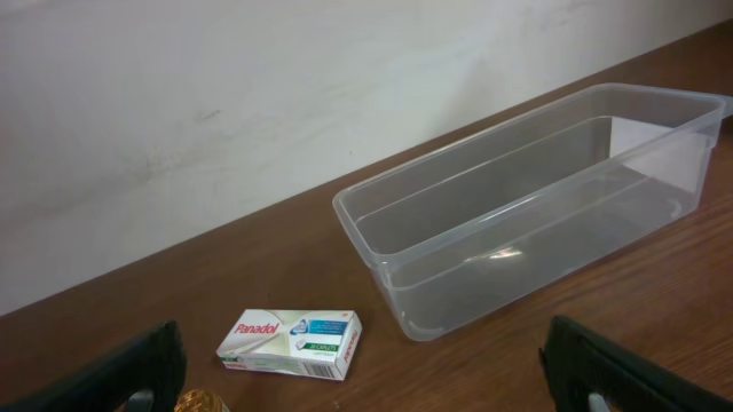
For this photo, is the point at (607, 139) or the point at (538, 218) closer to the camera?

the point at (538, 218)

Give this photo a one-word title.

Tabletop

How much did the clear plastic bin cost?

Can't tell from the photo

checking depth order, the point at (71, 120) or the point at (537, 237) nearer the camera?

the point at (537, 237)

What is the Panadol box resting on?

The Panadol box is on a brown wooden surface.

